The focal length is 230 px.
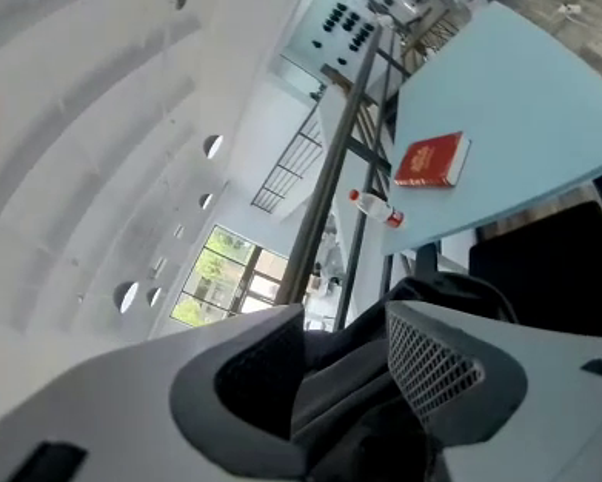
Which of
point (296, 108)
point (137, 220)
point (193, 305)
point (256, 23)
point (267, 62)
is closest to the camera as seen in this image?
point (256, 23)

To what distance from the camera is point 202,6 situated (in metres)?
2.65

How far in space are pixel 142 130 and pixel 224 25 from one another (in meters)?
2.44

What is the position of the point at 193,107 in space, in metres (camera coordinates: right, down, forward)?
(-2.554, -2.884, 4.570)

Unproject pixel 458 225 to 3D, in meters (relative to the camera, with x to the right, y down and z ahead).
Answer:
(0.395, -0.026, 0.509)

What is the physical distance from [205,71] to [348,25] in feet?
10.64

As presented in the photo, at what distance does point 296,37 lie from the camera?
4.08 m

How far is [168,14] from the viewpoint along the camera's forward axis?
227.4cm

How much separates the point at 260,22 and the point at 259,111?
1899 mm

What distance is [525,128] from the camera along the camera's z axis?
1.199 ft

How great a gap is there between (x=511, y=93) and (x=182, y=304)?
770.4cm

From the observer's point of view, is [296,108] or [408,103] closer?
[408,103]

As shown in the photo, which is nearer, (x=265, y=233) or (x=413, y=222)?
(x=413, y=222)

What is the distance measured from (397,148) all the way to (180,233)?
6571 millimetres

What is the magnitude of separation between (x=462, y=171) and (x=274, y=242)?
7435 mm

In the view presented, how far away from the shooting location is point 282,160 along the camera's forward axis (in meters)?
5.51

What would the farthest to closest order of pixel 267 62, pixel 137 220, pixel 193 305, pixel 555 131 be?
pixel 193 305 > pixel 137 220 > pixel 267 62 > pixel 555 131

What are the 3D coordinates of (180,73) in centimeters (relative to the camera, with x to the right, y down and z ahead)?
(-246.1, -305.5, 358.6)

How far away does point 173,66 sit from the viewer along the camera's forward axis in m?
3.30

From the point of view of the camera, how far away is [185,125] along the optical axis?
188.66 inches

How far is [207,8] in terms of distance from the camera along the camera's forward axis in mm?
2743

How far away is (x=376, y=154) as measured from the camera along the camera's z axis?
1.03 metres
